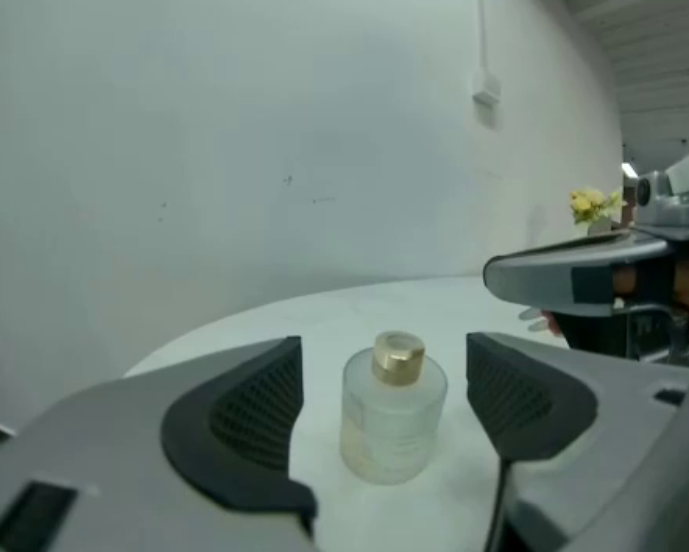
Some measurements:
Question: Which of the surface at (449, 337) and the surface at (487, 75) is the camera farther from?
a. the surface at (449, 337) b. the surface at (487, 75)
Answer: b.

Question: Let me check the distance from the surface at (449, 337) to the surface at (404, 109).
a. 230.3cm b. 49.6cm c. 106.9cm
Answer: b.

Question: What's the depth to the surface at (435, 178)?
a. 51.5cm b. 5.1cm c. 11.1cm d. 23.9cm
Answer: a.

Question: The surface at (279, 81) further away than the surface at (504, 123)?
a. Yes b. No
Answer: b.

